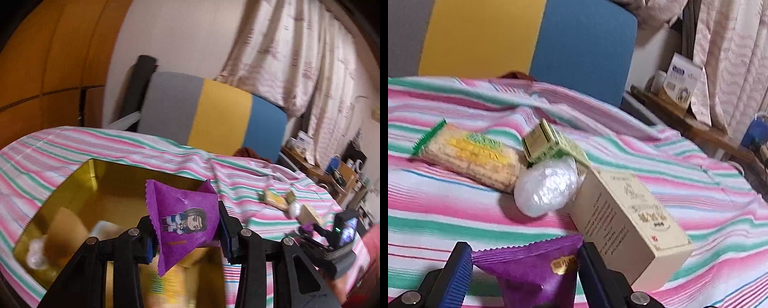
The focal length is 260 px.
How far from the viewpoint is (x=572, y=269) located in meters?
0.108

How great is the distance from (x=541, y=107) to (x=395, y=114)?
214mm

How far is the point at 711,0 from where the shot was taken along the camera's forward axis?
3.232ft

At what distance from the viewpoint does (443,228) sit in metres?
0.153

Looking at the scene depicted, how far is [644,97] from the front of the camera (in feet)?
3.900

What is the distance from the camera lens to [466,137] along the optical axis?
0.737ft

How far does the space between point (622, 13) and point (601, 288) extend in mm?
1050

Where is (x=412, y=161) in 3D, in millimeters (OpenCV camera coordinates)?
(-148, 4, 199)

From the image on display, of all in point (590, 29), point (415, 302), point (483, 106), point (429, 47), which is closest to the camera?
point (415, 302)

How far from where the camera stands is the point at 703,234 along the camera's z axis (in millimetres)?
287

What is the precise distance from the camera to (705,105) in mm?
1164

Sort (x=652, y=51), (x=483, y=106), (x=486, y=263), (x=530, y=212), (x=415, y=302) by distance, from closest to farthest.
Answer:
1. (x=415, y=302)
2. (x=486, y=263)
3. (x=530, y=212)
4. (x=483, y=106)
5. (x=652, y=51)

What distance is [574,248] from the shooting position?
0.376 ft

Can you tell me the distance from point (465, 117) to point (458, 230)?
0.198 meters

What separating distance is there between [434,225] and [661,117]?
1.040 m

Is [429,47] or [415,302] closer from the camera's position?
[415,302]

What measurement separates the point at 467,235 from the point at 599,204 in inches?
3.96

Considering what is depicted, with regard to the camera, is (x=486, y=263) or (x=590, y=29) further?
(x=590, y=29)

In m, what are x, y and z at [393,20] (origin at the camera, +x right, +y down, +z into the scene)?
(-0.599, -0.489, 0.635)

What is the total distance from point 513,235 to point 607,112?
0.381 metres

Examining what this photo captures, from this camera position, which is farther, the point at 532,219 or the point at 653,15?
the point at 653,15

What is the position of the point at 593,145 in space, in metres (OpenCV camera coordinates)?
(0.022, -0.012, 0.349)

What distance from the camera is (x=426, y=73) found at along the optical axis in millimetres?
727
